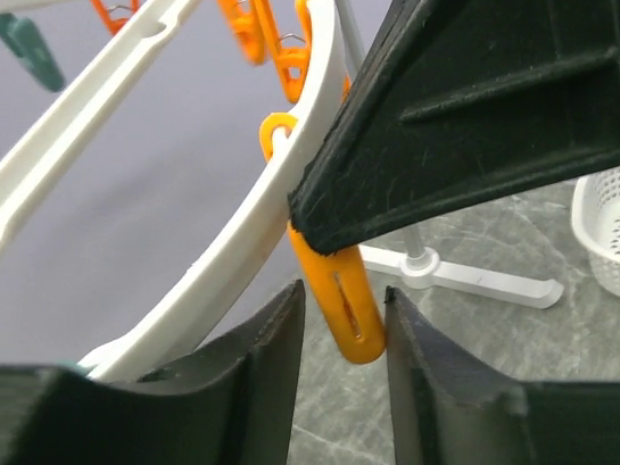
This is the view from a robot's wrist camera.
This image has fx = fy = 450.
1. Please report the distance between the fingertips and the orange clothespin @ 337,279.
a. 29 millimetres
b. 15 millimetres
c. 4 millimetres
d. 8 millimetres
a
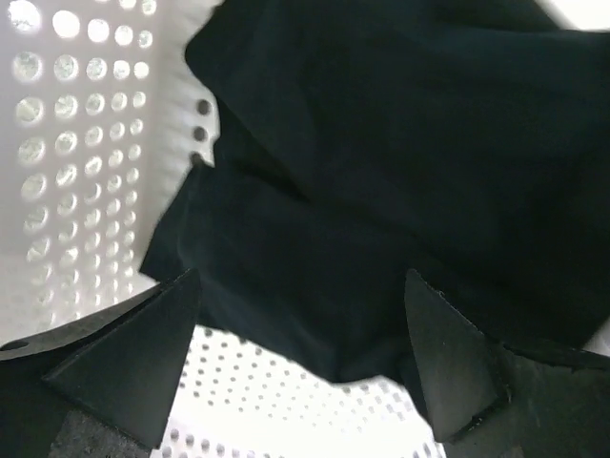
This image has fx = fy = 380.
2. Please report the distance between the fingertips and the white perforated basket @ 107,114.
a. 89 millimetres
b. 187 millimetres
a
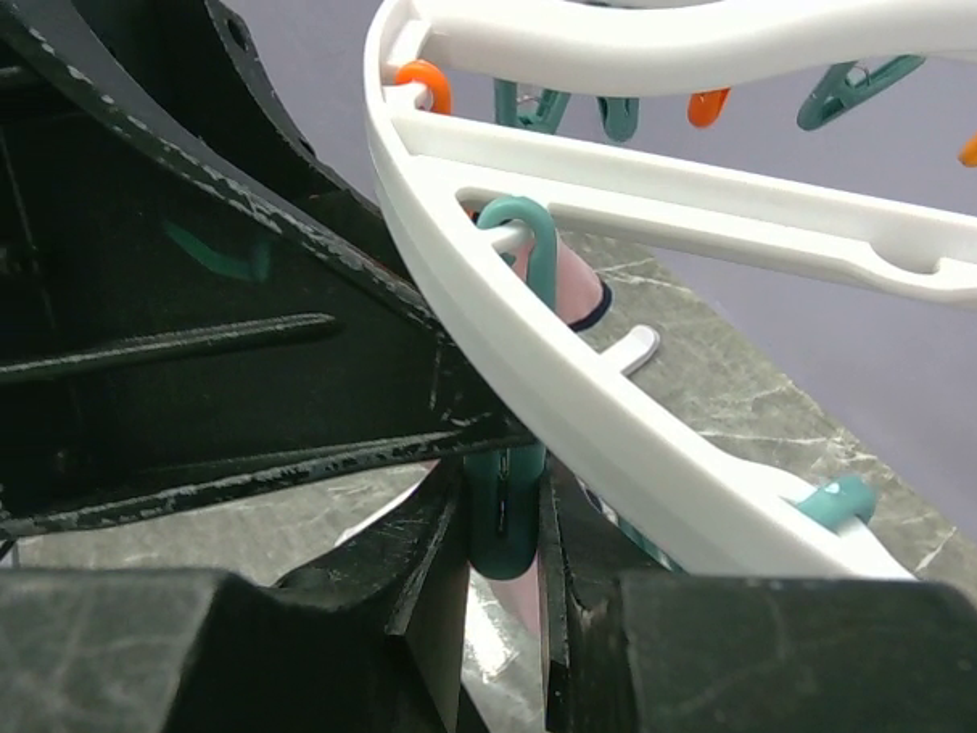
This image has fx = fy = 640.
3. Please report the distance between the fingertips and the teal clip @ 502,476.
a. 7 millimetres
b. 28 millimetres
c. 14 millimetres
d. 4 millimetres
b
